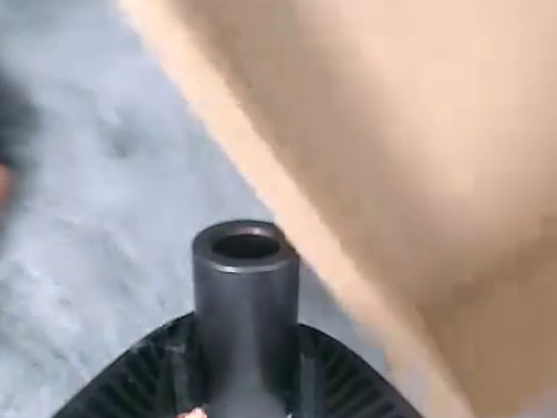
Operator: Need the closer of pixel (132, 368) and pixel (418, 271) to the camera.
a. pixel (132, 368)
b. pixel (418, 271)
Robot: a
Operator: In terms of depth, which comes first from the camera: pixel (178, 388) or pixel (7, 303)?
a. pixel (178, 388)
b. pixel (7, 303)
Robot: a
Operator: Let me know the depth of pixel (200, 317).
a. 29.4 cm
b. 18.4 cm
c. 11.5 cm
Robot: c
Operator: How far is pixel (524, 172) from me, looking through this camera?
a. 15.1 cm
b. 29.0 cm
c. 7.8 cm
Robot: a
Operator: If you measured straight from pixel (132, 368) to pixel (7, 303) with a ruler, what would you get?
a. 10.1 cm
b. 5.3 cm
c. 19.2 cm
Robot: b
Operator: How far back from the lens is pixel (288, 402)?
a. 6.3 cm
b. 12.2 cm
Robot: b
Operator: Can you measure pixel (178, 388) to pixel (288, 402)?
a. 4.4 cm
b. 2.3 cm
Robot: b
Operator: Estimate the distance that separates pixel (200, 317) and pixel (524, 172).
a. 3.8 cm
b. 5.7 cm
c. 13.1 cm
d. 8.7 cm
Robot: d
